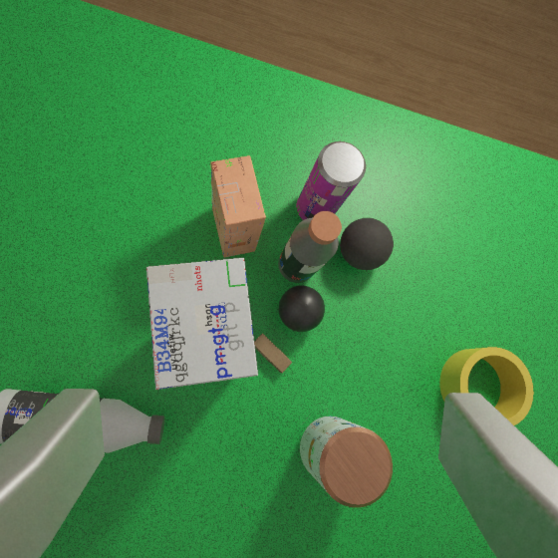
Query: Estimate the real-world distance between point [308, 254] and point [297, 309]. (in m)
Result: 0.080 m
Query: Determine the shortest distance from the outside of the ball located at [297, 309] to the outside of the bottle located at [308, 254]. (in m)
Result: 0.009 m
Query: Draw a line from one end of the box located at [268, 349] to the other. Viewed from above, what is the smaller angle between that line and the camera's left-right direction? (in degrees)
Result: 43°
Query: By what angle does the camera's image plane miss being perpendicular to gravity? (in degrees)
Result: 14°
